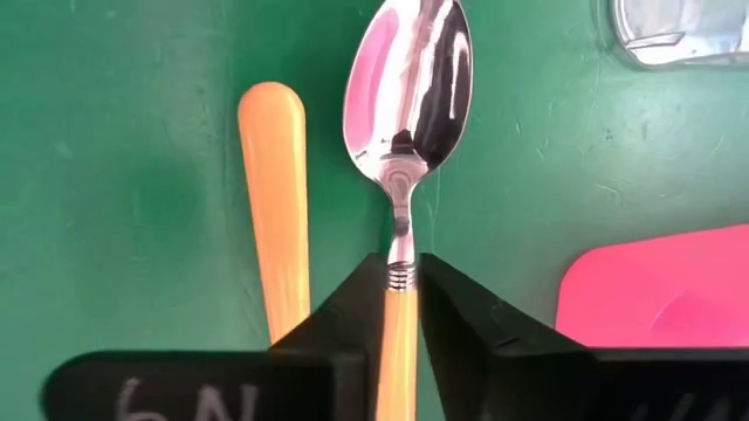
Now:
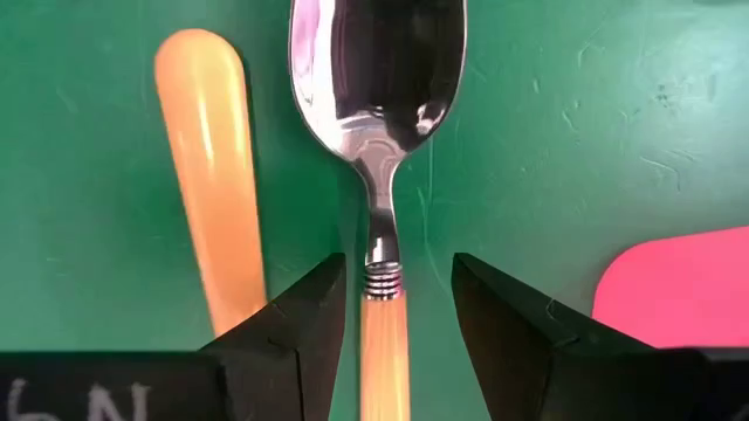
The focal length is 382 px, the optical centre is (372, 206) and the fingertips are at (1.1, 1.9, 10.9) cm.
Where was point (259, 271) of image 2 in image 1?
[306, 269]
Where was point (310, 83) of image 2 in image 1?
[357, 125]
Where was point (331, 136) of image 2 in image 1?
[365, 162]
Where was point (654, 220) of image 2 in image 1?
[603, 230]
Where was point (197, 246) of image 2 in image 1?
[259, 251]
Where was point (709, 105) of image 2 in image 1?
[643, 145]
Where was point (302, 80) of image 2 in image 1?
[352, 123]
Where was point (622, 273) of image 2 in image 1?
[581, 271]
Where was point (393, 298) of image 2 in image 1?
[407, 291]
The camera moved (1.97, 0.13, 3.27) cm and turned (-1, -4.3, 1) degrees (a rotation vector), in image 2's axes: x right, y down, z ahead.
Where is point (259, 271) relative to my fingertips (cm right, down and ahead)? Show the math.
Same point in image 1: (306, 269)
Lens distortion: small
With the camera's turn undone = (306, 269) rotated by (1, 4.3, -1) degrees = (336, 262)
Shift in x = 336 - 259 = 77 px
Pixels from centre = 336 - 372 = -36 px
Depth = (focal length × move right - pixels from centre × move ahead) / shift = (382 × 1.97 - (-36) × 3.27) / 77 = (752.54 - (-117.72)) / 77 = 870.26 / 77 = 11.3 cm
Right of the camera = (x - centre x) × depth / focal length = (259 - 372) × 11.3 / 382 = -3.3 cm
Down from the camera = (y - centre y) × depth / focal length = (271 - 206) × 11.3 / 382 = 1.9 cm
From the fingertips = (right, down, depth) - fingertips = (-3.3, 1.9, 11.3) - (1.1, 1.9, 10.9) = (-4.4, 0.0, 0.4) cm
Between the fingers? maybe
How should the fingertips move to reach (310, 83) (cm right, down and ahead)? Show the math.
Same point in image 1: (357, 125)
Lens distortion: small
With the camera's turn undone = (357, 125) rotated by (1, 4.3, -1) degrees = (384, 118)
Shift in x = 384 - 310 = 74 px
Pixels from centre = 384 - 372 = 12 px
Depth = (focal length × move right - pixels from centre × move ahead) / shift = (382 × 1.97 - 12 × 3.27) / 74 = (752.54 - 39.24) / 74 = 713.3 / 74 = 9.6 cm
Right of the camera = (x - centre x) × depth / focal length = (310 - 372) × 9.6 / 382 = -1.6 cm
Down from the camera = (y - centre y) × depth / focal length = (83 - 206) × 9.6 / 382 = -3.1 cm
From the fingertips = (right, down, depth) - fingertips = (-1.6, -3.1, 9.6) - (1.1, 1.9, 10.9) = (-2.7, -5.0, -1.3) cm
Between the fingers? no
